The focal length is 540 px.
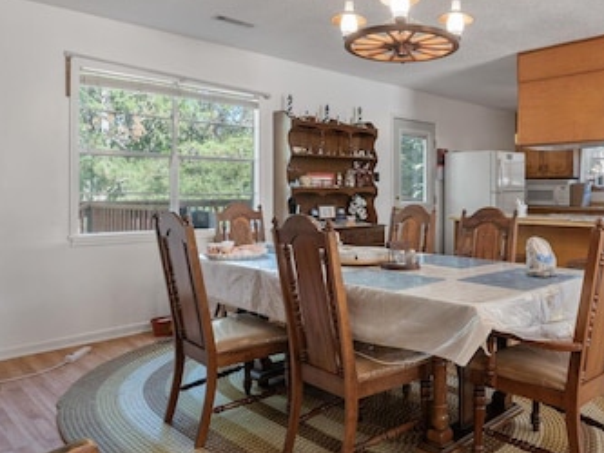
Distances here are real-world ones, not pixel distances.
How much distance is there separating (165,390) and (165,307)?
163 centimetres

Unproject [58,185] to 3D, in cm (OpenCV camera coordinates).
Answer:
(-171, -31, 430)

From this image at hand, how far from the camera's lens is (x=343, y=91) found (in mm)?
5895

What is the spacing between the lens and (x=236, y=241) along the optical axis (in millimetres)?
3988

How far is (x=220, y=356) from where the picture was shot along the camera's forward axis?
8.28 feet

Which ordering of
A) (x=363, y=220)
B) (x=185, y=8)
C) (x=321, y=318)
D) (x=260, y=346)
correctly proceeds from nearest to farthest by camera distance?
(x=321, y=318), (x=260, y=346), (x=185, y=8), (x=363, y=220)

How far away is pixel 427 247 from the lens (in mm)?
3523

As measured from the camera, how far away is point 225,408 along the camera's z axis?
8.61 ft

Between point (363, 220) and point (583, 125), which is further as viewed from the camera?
point (363, 220)

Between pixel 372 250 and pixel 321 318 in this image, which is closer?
pixel 321 318

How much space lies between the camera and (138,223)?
473 centimetres

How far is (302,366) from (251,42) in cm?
338

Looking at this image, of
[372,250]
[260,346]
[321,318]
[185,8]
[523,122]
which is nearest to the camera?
[321,318]

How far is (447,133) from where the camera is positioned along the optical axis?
7.08m

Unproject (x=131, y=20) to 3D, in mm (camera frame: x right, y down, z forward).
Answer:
(-1281, -1605, 4438)

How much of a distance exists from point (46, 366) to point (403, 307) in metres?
2.77

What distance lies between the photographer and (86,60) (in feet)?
14.3

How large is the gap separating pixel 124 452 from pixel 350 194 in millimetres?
3786

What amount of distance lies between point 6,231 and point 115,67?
4.68 ft

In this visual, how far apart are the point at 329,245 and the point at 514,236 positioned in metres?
1.62

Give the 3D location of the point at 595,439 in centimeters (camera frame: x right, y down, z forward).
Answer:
(133, 97, 231)

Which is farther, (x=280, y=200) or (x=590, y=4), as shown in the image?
(x=280, y=200)

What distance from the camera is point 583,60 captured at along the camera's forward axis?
4234mm
